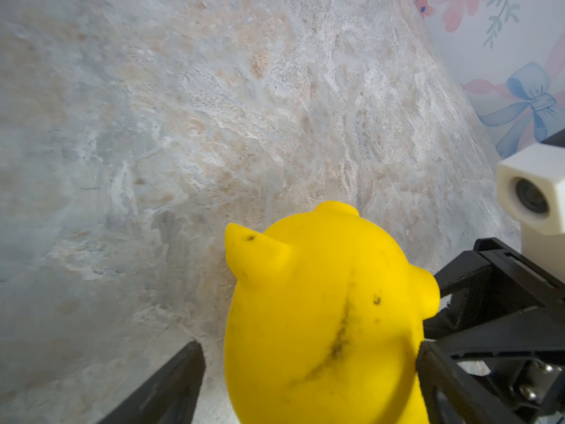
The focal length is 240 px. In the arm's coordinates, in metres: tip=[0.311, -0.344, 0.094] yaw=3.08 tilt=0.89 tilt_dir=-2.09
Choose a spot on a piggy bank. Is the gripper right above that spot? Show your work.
Piggy bank: pixel (334, 302)
Going straight down, the gripper lands at: (311, 350)
Error right in the image ≈ 0.002 m
Error up in the image ≈ 0.017 m
Image right, in the arm's axes = (cos(yaw), sin(yaw)) = (cos(3.08), sin(3.08)) = (-0.998, 0.062)
Image up, in the arm's axes = (-sin(yaw), cos(yaw)) = (-0.062, -0.998)
Move = error right × image right + error up × image up = 0.002 × (-0.998, 0.062) + 0.017 × (-0.062, -0.998) = (-0.003, -0.017) m
Goal = tip + move = (0.311, -0.344) + (-0.003, -0.017) = (0.308, -0.361) m
Length of the move = √((-0.003)² + (-0.017)²) = 0.017 m
Lined up (within 0.02 m)? 0.017 < 0.02, so yes
